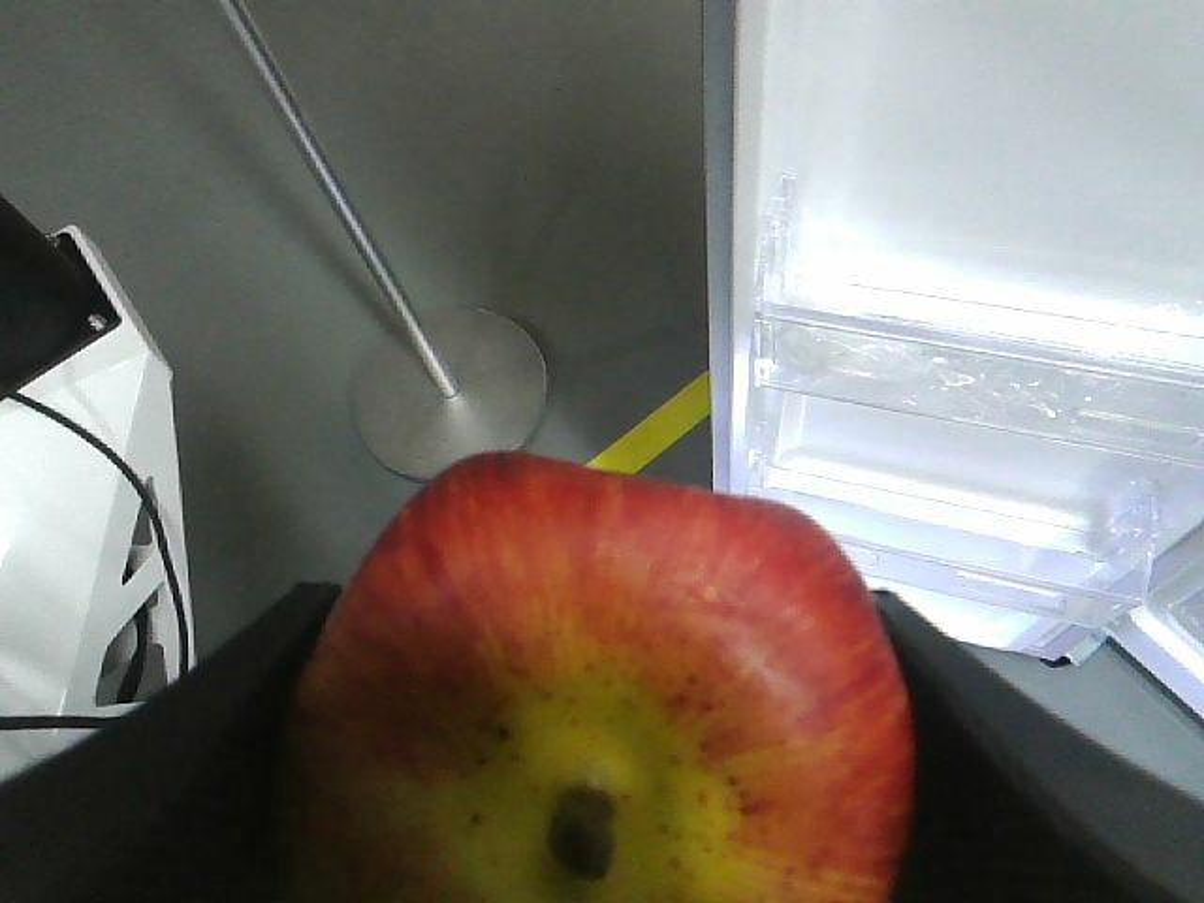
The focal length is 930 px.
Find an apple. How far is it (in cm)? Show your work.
Pixel: (587, 685)
Edge pixels: (301, 678), (900, 678)
Size in pixels = 900 - 301 = 599 px
Real size: about 6.0 cm
Depth = focal length * real size / size in pixels = 930 * 6.0 / 599 = 9.3 cm
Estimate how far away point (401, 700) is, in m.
0.088
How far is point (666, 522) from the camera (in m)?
0.093
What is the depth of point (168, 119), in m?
1.685
